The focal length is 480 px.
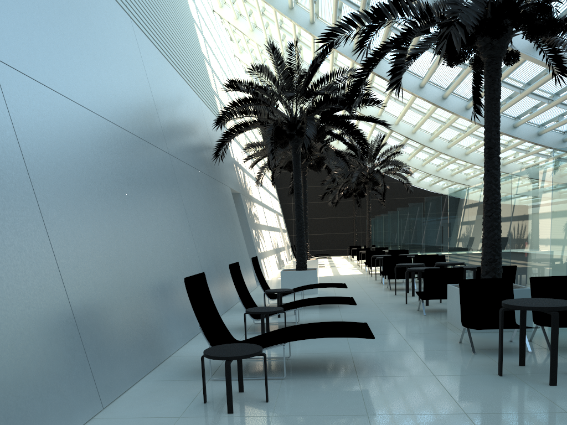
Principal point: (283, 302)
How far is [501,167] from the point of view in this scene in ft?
79.3

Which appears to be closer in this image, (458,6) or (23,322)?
(23,322)

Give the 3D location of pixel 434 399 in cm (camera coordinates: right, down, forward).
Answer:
(140, 90, 446)

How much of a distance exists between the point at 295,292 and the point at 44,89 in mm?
6363

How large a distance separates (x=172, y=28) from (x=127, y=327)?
33.9 ft

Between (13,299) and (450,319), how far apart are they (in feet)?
21.5

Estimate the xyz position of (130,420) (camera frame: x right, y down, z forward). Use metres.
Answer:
(-1.34, 1.04, 4.23)

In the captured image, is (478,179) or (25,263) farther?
(478,179)

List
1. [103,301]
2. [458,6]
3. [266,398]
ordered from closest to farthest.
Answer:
[266,398], [103,301], [458,6]

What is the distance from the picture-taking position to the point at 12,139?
4193 mm

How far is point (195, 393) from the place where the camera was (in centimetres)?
492

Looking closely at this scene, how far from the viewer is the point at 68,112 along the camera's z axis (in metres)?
5.39

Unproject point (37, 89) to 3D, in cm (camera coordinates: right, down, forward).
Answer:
(-247, -213, 484)

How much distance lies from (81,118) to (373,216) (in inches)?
1310

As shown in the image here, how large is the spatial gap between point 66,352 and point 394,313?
21.6 ft

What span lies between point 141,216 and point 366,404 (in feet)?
14.0

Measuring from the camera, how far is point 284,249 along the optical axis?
101 feet

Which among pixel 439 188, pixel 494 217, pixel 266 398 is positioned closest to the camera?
pixel 266 398

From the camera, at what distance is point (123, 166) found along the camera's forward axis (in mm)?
6647

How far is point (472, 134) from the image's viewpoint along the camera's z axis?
69.9ft

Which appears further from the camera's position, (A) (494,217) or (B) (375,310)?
(B) (375,310)

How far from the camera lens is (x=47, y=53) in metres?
5.26

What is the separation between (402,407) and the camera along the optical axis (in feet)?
14.1
